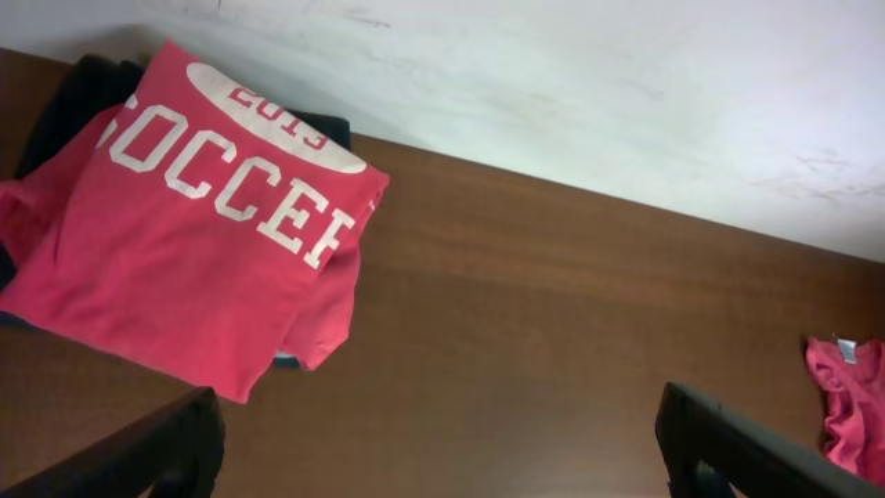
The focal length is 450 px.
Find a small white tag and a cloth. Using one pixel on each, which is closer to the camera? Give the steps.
Small white tag: at (846, 345), depth: about 74.9 cm
Cloth: at (216, 206), depth: about 31.5 cm
Comparison: 31.5 < 74.9
Closer to the camera: cloth
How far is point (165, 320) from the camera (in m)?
0.30
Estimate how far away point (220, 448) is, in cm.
9.6
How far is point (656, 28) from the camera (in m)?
0.35
